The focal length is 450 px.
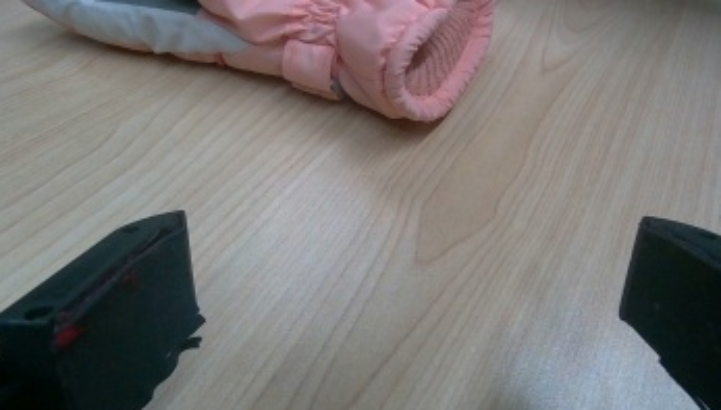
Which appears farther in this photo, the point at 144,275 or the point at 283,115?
the point at 283,115

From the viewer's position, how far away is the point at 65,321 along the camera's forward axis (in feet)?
0.186

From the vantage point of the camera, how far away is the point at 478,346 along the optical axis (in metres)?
0.122

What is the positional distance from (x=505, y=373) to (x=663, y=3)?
261mm

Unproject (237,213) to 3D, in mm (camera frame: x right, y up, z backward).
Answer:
(-41, -3, -152)

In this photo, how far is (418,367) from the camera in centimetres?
11.8

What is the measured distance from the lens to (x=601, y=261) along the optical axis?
141mm

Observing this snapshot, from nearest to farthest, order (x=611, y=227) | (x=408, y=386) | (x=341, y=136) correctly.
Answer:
1. (x=408, y=386)
2. (x=611, y=227)
3. (x=341, y=136)

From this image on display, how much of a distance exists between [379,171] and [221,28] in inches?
3.63

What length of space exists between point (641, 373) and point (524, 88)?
13.0 centimetres

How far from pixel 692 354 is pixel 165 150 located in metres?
0.168

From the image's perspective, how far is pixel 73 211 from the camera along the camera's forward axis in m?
0.151

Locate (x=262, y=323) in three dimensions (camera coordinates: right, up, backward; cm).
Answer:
(-2.7, -3.3, -12.5)

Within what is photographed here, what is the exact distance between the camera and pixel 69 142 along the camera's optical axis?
0.174 m

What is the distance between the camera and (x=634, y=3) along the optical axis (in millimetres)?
264

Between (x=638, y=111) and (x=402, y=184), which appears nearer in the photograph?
(x=402, y=184)

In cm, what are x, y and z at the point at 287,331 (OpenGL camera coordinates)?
(-2.0, -3.5, -12.4)

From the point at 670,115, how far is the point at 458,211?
0.375 ft

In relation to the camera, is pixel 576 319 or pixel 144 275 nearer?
pixel 144 275

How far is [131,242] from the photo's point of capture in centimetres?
7.4

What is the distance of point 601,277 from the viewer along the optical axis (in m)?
0.137

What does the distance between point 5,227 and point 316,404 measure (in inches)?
4.64

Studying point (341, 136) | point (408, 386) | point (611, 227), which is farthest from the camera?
point (341, 136)
